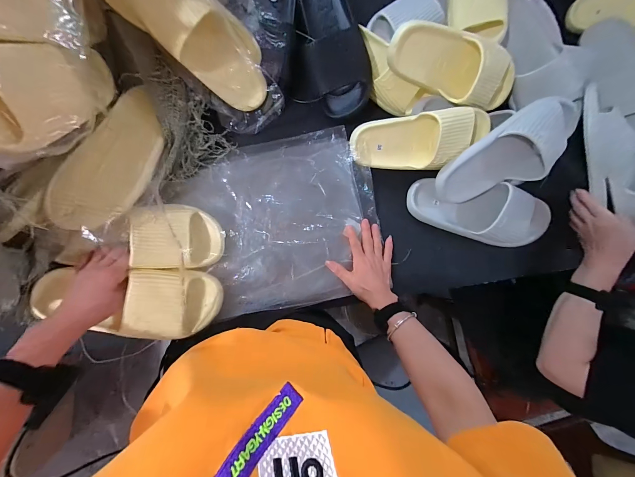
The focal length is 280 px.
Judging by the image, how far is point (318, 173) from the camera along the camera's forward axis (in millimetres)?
515

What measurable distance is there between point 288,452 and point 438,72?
0.604m

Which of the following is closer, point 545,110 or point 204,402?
point 204,402

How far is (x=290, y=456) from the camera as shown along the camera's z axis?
0.154 metres

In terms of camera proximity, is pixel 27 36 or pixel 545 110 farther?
pixel 545 110

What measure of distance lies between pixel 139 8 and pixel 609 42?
0.878 meters

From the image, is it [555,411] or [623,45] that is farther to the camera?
[555,411]

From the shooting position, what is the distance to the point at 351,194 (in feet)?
1.755

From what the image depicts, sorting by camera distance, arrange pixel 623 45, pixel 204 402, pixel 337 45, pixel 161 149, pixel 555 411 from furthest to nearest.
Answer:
pixel 555 411
pixel 623 45
pixel 337 45
pixel 161 149
pixel 204 402

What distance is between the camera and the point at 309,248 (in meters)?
0.516

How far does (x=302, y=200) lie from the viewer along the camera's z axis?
518 mm

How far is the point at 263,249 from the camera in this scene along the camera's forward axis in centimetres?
50.8

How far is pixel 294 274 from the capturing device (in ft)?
1.678

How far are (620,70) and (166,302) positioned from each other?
954mm

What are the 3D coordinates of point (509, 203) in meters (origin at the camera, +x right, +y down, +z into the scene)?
(0.357, -0.065, 0.515)

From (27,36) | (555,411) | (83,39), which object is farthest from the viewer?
(555,411)

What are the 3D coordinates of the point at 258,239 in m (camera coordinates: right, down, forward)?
(-0.108, 0.001, 0.507)

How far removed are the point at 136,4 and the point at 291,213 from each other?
0.356m

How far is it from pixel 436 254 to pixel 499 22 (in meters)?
0.441

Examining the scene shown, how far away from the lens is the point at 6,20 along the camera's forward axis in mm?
272

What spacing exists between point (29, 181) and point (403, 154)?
23.70 inches

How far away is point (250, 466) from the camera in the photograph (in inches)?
5.73

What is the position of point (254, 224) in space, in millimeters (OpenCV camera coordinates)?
(-114, -26, 506)
